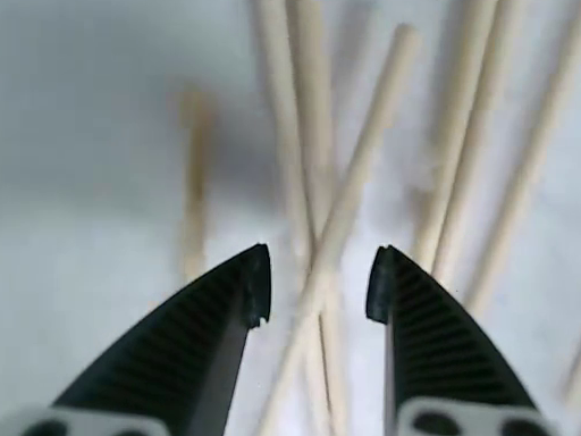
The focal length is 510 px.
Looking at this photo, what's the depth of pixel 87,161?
12.8 cm
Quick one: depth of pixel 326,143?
12.5 cm
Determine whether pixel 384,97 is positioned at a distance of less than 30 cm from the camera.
yes
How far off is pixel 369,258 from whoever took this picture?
13.9 cm
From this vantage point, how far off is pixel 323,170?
12.8 cm
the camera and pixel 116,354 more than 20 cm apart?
no
